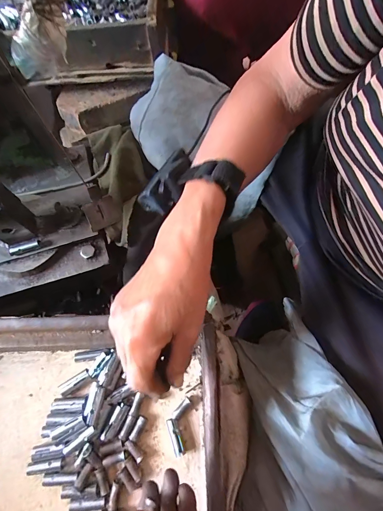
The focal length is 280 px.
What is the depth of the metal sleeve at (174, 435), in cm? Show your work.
Endpoints: (170, 418), (181, 456)
Actual size ≈ 4.4 cm
Size in pixels = √((181 - 170)² + (456 - 418)²) = 40 px
Distance = focal length × actual size / size in pixels = 280 × 4.4 / 40 = 30.8 cm
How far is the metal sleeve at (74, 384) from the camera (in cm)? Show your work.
Endpoints: (59, 393), (89, 374)
Actual size ≈ 4.2 cm
Size in pixels = √((89 - 59)² + (393 - 374)²) = 36 px
Distance = focal length × actual size / size in pixels = 280 × 4.2 / 36 = 32.7 cm
